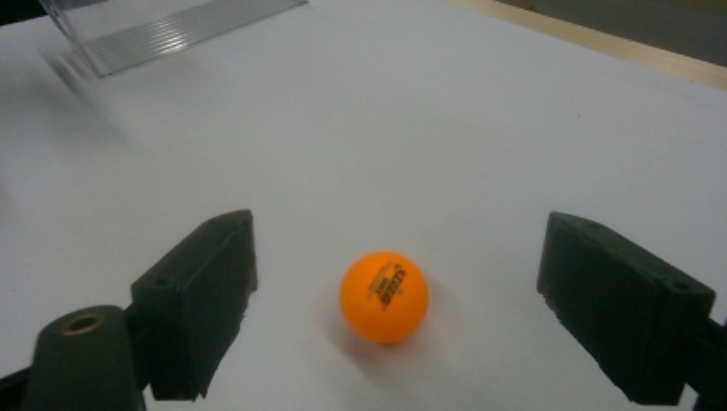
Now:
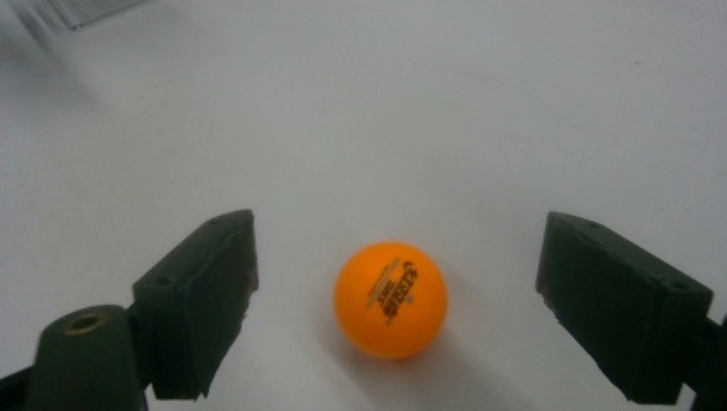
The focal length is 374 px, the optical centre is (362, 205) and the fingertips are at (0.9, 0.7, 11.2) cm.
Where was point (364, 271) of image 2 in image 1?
[364, 271]
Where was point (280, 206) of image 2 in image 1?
[285, 223]
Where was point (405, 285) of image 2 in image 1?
[396, 280]
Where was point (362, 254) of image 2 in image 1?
[362, 259]
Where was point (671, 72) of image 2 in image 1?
[607, 125]
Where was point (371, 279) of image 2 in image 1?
[370, 277]
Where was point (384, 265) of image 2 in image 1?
[380, 266]
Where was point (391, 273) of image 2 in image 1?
[386, 272]
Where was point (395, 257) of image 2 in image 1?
[388, 261]
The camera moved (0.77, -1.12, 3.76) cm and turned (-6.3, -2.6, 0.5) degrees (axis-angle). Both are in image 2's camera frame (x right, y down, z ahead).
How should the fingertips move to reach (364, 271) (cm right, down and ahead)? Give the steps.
In image 1: (364, 271)
Lens distortion: small
Corrected for the turn = (364, 271) rotated by (6.3, 2.6, -0.5) degrees = (381, 229)
Shift in y = 229 - 271 = -42 px
Pixels from centre = 229 - 205 = 24 px
Depth = (focal length * move down - pixels from centre * move ahead) / shift = (374 * (-1.12) - 24 * 3.76) / (-42) = (-418.88 - 90.24) / (-42) = -509.12 / (-42) = 12.1 cm
Right of the camera = (x - centre x) * depth / focal length = (364 - 362) * 12.1 / 374 = 0.1 cm
Down from the camera = (y - centre y) * depth / focal length = (271 - 205) * 12.1 / 374 = 2.1 cm
Offset = (right, down, depth) - fingertips = (0.1, 2.1, 12.1) - (0.9, 0.7, 11.2) = (-0.8, 1.4, 0.9) cm
Is that point where the fingertips would close? maybe
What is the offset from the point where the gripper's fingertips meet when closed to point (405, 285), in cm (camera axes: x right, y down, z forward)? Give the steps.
In image 1: (396, 280)
Lens distortion: small
Corrected for the turn = (396, 280) rotated by (6.3, 2.6, -0.5) degrees = (413, 238)
Shift in y = 238 - 285 = -47 px
Pixels from centre = 238 - 205 = 33 px
Depth = (focal length * move down - pixels from centre * move ahead) / shift = (374 * (-1.12) - 33 * 3.76) / (-47) = (-418.88 - 124.08) / (-47) = -542.96 / (-47) = 11.6 cm
Right of the camera = (x - centre x) * depth / focal length = (405 - 362) * 11.6 / 374 = 1.3 cm
Down from the camera = (y - centre y) * depth / focal length = (285 - 205) * 11.6 / 374 = 2.5 cm
Offset = (right, down, depth) - fingertips = (1.3, 2.5, 11.6) - (0.9, 0.7, 11.2) = (0.4, 1.8, 0.4) cm
Is that point where the fingertips would close? no
